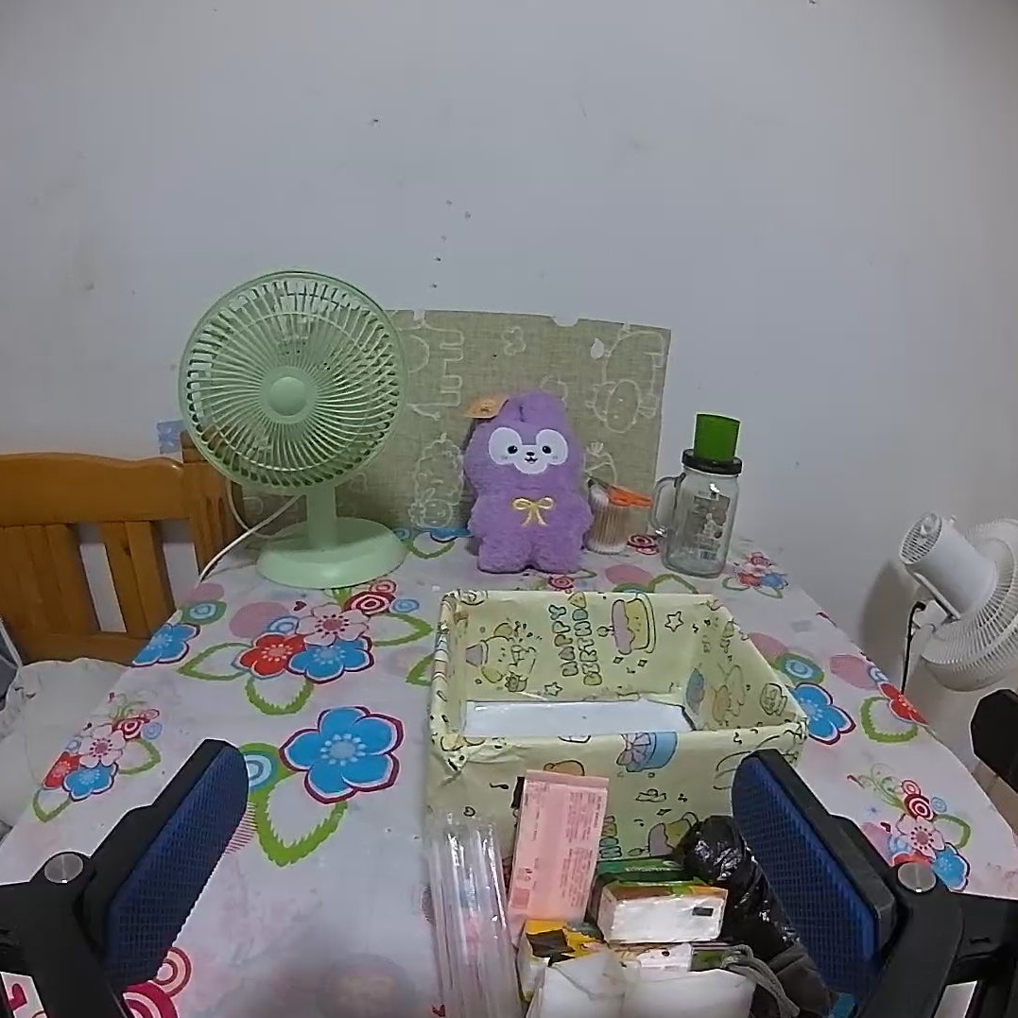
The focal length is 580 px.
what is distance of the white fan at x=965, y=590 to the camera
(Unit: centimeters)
65.2 centimeters, roughly.
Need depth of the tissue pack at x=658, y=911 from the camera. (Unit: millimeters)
Maybe 215 millimeters.
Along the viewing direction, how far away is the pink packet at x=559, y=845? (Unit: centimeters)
Looks like 25.4 centimeters.
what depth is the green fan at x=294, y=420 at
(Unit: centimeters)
The green fan at x=294, y=420 sits about 48.8 centimeters away.
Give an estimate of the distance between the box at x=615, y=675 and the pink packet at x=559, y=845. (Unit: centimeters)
It's about 17.9 centimeters.
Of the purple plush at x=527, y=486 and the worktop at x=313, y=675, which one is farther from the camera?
I think the purple plush.
